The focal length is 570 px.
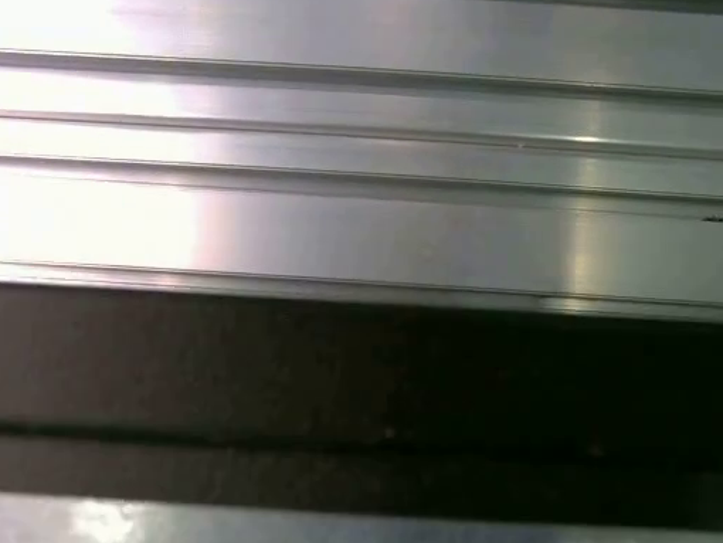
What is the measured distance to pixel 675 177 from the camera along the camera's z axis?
0.217 metres

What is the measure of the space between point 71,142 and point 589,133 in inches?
7.75

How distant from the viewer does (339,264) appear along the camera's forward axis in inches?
8.61

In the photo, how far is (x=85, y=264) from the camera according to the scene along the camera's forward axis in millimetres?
220

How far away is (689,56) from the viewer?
21.1 centimetres

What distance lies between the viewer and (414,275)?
21.8cm

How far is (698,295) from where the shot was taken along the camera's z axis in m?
0.216

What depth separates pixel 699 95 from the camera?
21.1cm

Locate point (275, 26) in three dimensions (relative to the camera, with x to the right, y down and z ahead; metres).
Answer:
(-0.032, -0.091, 0.214)

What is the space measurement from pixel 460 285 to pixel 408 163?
0.051 meters

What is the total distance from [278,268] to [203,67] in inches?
3.14

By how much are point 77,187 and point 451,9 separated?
158 millimetres

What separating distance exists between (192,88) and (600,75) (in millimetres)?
152

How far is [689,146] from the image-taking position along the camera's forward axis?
216 mm

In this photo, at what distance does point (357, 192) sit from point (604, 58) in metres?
0.104

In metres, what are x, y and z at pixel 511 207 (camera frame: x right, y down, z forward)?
(0.058, -0.025, 0.219)

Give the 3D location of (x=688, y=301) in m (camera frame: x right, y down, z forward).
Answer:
(0.127, 0.012, 0.216)

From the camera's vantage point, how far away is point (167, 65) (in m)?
0.214
